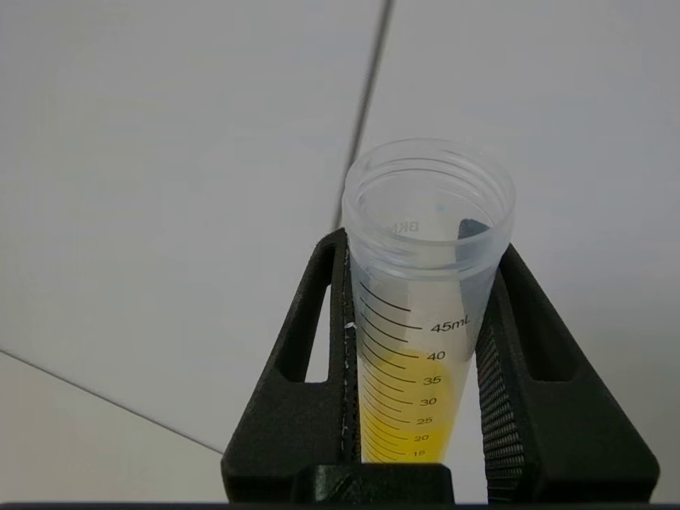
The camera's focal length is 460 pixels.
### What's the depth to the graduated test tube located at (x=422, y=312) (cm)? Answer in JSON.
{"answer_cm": 9.7}

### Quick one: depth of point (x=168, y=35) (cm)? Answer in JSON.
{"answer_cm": 24.6}

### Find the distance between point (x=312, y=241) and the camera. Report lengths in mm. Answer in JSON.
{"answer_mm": 273}

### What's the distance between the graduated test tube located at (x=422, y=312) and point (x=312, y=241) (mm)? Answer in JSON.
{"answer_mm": 181}

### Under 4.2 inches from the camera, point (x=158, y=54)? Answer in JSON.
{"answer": false}

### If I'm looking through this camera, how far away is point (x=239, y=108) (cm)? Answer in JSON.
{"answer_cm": 25.1}

